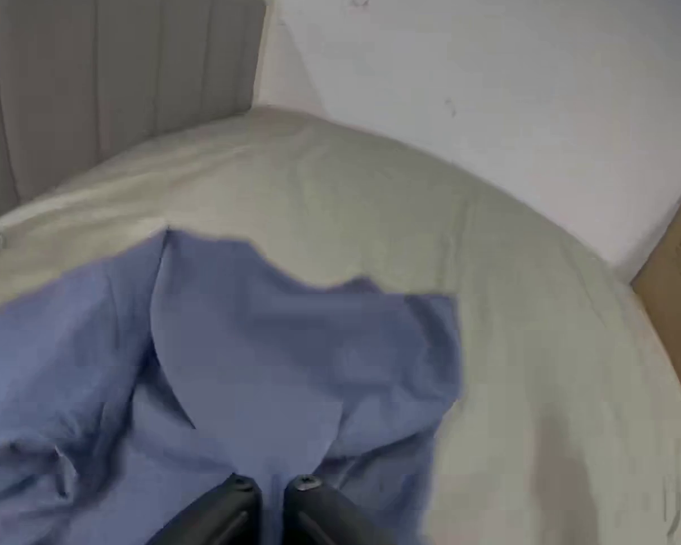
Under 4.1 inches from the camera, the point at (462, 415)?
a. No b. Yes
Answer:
a. No
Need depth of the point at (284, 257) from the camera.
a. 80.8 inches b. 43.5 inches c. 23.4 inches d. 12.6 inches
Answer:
d. 12.6 inches
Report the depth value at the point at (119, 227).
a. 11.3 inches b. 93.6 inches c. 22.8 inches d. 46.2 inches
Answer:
a. 11.3 inches
